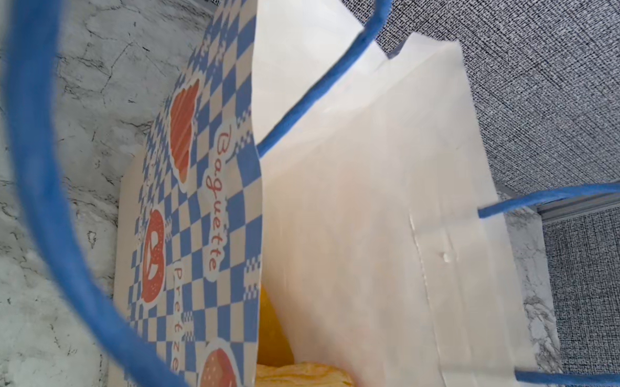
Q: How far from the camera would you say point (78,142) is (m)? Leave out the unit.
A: 0.321
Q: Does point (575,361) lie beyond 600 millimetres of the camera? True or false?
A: True
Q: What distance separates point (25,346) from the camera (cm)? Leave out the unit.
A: 24.4
